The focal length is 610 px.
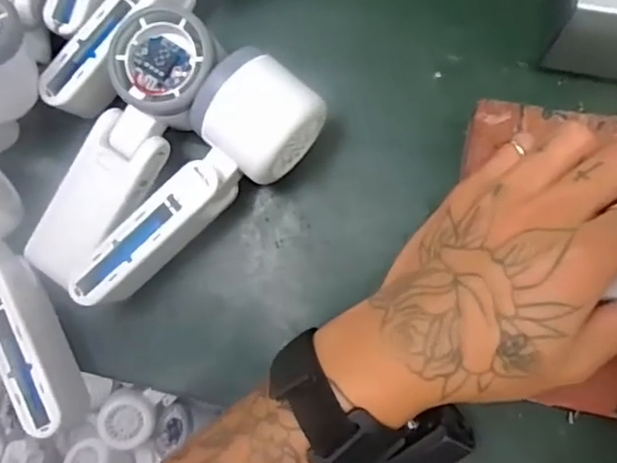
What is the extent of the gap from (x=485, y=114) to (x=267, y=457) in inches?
7.67

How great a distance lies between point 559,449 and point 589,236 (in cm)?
14.8

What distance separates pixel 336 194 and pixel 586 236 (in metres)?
0.15

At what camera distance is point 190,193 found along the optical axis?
1.055 feet

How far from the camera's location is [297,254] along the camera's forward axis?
352 millimetres

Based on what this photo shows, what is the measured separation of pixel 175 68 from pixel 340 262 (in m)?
0.14

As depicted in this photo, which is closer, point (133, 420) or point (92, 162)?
point (92, 162)

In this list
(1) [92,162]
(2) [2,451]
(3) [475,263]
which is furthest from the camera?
(2) [2,451]

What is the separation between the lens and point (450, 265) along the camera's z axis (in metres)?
0.26

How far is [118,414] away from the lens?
0.62 m

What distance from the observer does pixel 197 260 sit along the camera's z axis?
359mm

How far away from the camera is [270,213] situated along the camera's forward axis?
14.11 inches

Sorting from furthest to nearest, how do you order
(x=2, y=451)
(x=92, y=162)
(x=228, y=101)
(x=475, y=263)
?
(x=2, y=451) → (x=92, y=162) → (x=228, y=101) → (x=475, y=263)

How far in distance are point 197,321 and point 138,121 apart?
120 mm

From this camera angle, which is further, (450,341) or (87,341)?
(87,341)

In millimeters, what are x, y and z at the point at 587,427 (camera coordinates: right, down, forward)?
(151, 106, 326)

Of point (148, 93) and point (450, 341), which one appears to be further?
point (148, 93)

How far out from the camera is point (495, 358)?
0.25m

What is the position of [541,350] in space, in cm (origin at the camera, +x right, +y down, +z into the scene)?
(9.4, 4.8, 24.3)

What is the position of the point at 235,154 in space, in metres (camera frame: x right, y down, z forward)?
(-0.038, -0.040, 0.319)

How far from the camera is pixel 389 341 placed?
266 mm

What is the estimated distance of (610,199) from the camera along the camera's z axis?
0.25 metres

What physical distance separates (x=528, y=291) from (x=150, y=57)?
0.22 metres
